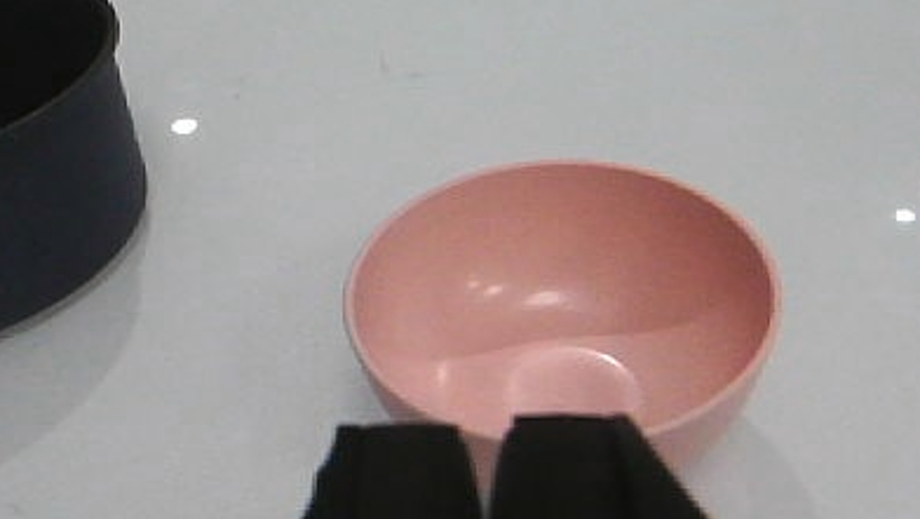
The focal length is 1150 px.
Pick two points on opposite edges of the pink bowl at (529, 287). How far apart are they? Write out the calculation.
Actual size ≈ 13.0 cm
Edges: (345, 306), (777, 317)
Apparent size = sqrt((777 - 345)^2 + (317 - 306)^2) = 432 px
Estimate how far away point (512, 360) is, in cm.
39.7
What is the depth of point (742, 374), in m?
0.310
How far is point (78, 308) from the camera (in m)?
0.454
